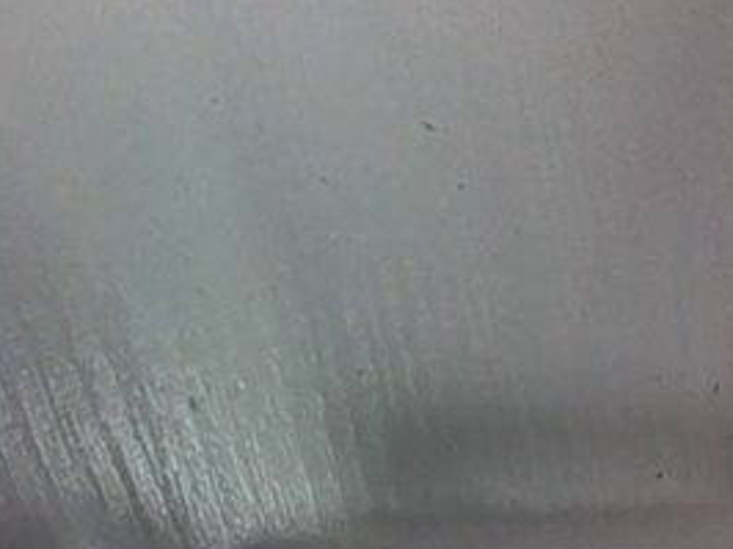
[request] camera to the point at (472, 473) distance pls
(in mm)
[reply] ~109 mm.
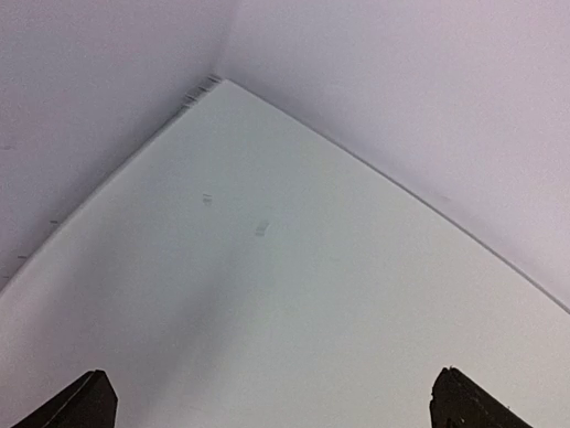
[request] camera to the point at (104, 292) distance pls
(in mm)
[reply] ~283 mm.
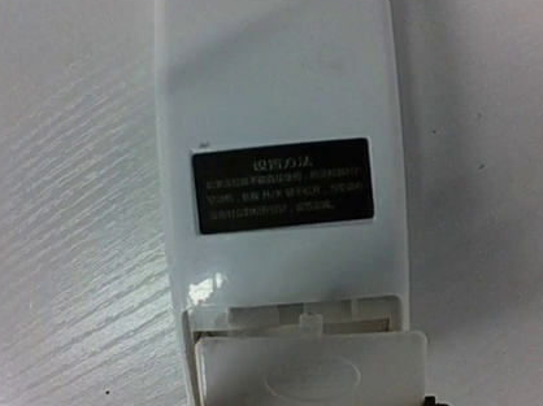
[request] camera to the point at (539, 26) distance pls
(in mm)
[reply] ~104 mm.
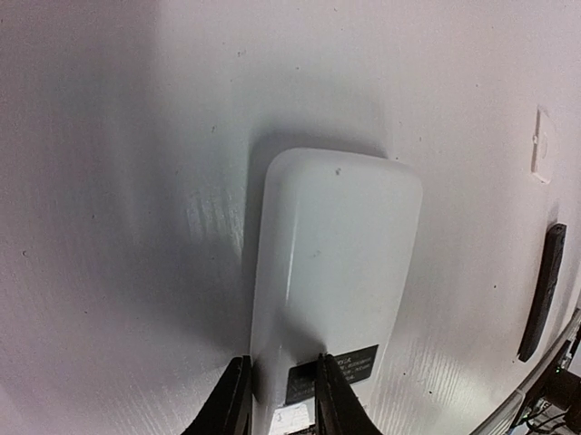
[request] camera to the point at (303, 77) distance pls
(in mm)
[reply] ~89 mm.
